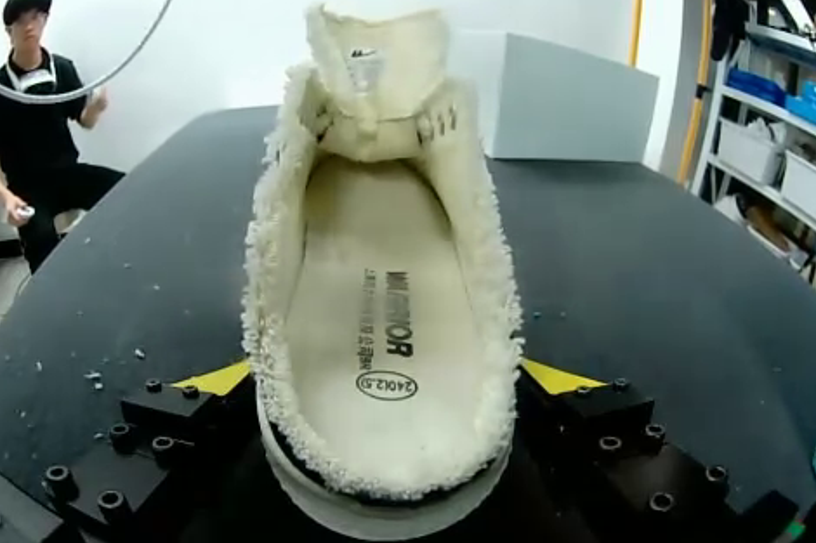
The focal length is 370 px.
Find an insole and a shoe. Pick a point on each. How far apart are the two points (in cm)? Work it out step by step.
Insole: pixel (384, 302), depth ≈ 11.6 cm
Shoe: pixel (375, 472), depth ≈ 6.6 cm
Gap across the image ≈ 2.9 cm
Depth gap = 11.6 - 6.6 = 5.0 cm
Straight-line distance = √(gap across the image² + depth gap²) = √(2.9² + 5.0²) = 5.8 cm
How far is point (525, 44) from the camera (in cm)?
33.2
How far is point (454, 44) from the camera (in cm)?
42.7
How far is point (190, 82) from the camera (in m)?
1.235
